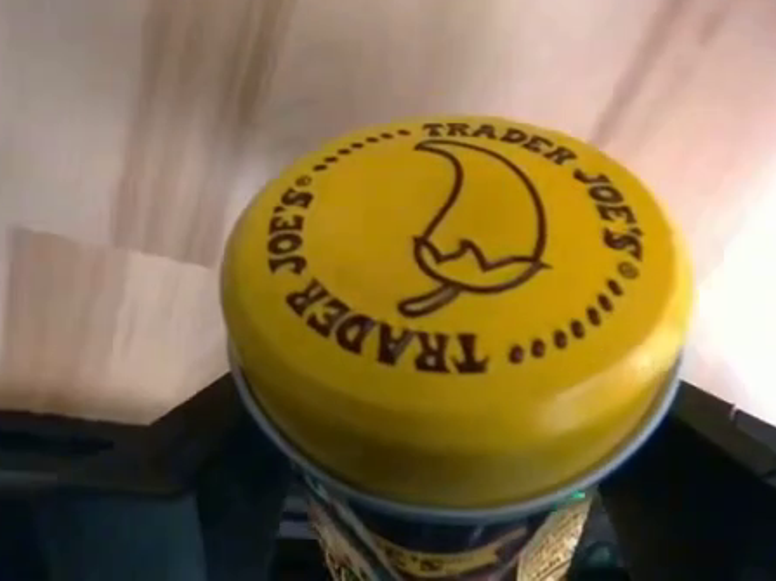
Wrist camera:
Please find the distance between the yellow lid @ [452, 306] and the gripper's fingertips. (in centimeters) Digits only. 5.2
